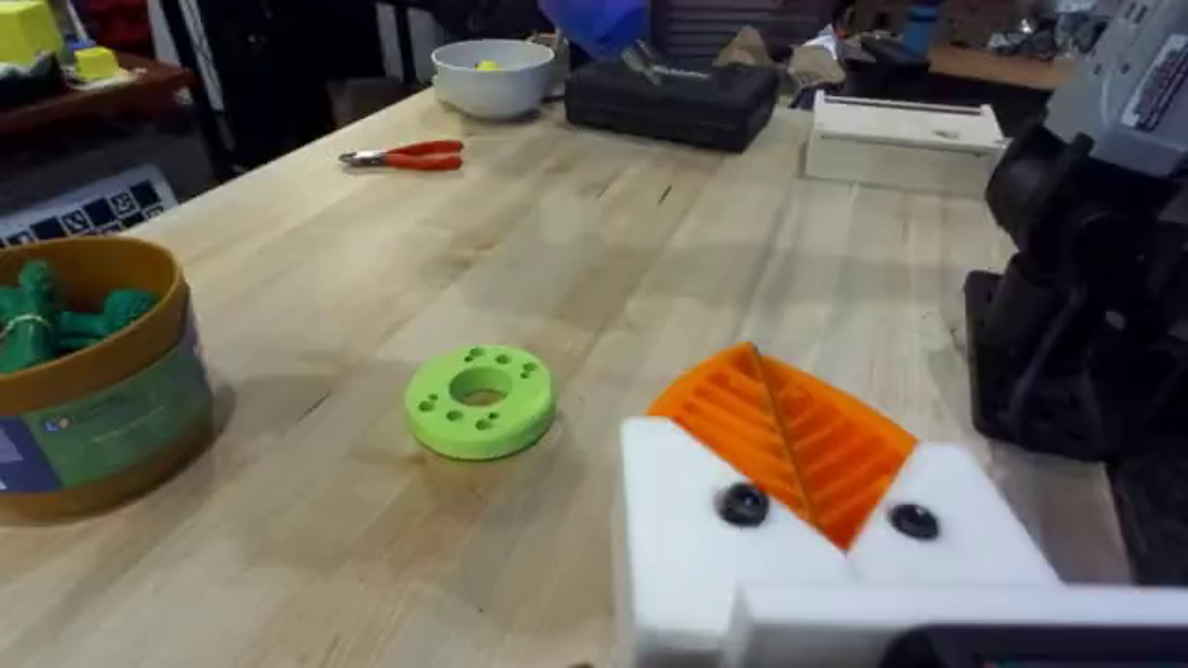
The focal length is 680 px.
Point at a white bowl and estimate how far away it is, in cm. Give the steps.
Location: (494, 75)
Edge pixels: (435, 79), (555, 79)
Apparent size = 555 - 435 = 120 px
Actual size ≈ 14.7 cm
Depth = focal length * actual size / apparent size = 680 * 14.7 / 120 = 83.3 cm
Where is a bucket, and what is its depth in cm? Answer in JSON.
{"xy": [93, 372], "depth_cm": 30.9}
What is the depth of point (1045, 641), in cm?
8.4
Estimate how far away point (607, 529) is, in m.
0.35
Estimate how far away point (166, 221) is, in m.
0.62
